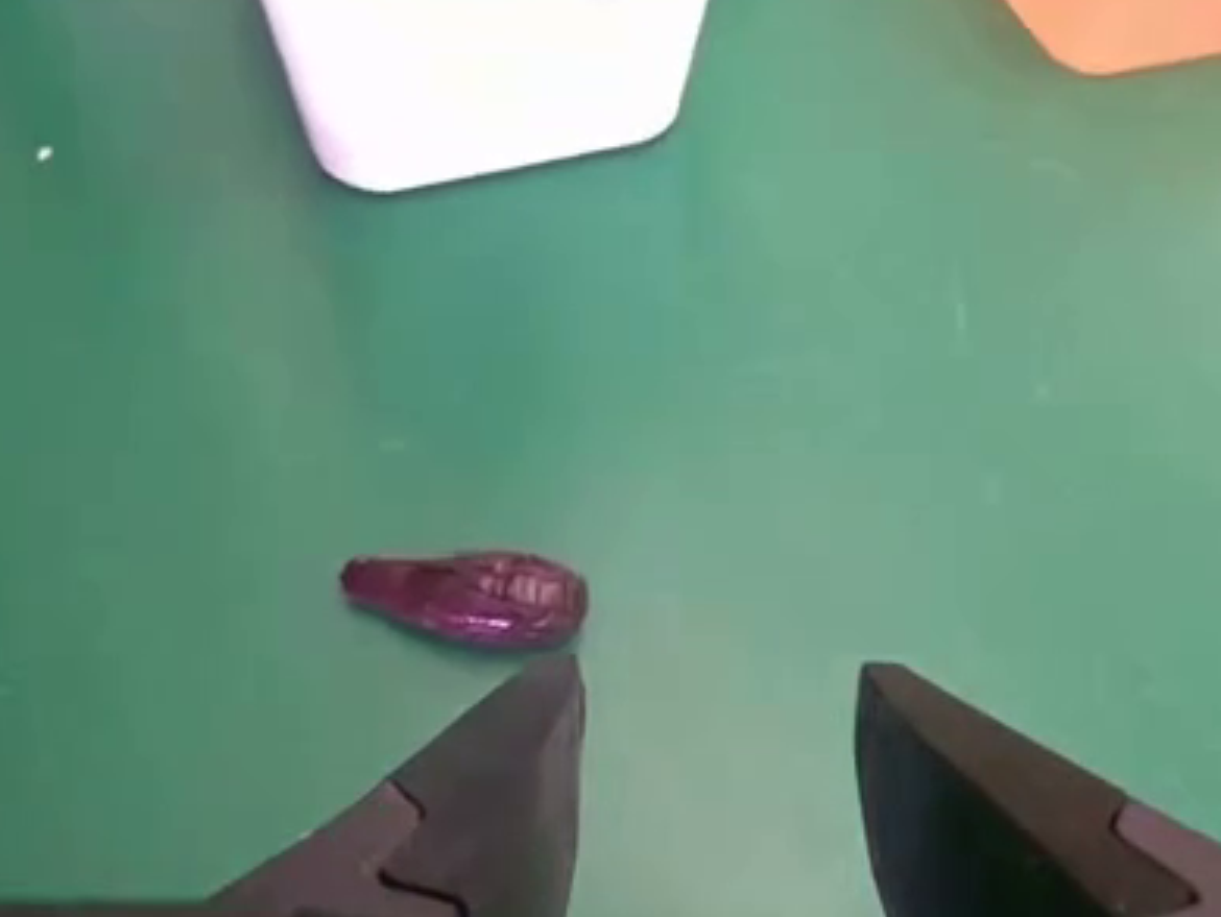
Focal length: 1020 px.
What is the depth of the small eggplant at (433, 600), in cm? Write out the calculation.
Actual size ≈ 5.9 cm
Edge pixels: (349, 600), (587, 600)
Size in the image = 587 - 349 = 238 px
Depth = focal length × actual size / size in the image = 1020 × 5.9 / 238 = 25.3 cm
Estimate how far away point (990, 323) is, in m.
0.31
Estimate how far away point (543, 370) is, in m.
0.29
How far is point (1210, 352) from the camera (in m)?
0.31
